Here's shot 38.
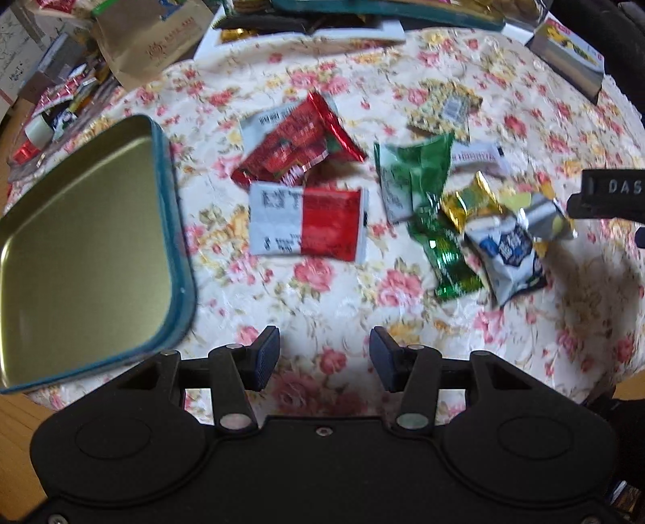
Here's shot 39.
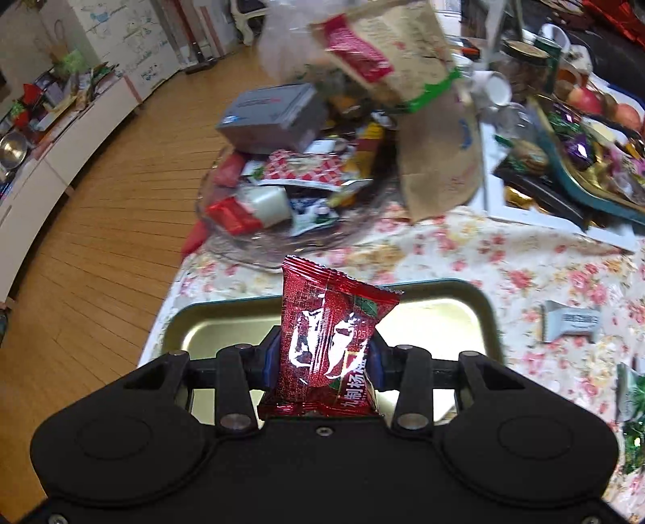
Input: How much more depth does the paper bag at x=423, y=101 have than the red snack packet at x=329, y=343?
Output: around 104 millimetres
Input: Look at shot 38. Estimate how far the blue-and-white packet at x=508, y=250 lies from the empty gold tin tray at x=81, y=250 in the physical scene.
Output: around 331 millimetres
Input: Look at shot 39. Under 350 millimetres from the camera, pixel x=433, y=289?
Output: yes
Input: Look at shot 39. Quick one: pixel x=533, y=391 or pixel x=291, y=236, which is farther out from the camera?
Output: pixel x=291, y=236
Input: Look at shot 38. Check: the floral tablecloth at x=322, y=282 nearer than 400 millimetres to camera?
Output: yes
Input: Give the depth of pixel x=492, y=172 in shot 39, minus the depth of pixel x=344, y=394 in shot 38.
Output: 142 millimetres
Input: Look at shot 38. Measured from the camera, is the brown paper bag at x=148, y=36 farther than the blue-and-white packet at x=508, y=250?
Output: yes
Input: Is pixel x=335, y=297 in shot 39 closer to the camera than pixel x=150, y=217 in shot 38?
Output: yes
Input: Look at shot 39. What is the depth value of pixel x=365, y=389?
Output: around 118 millimetres
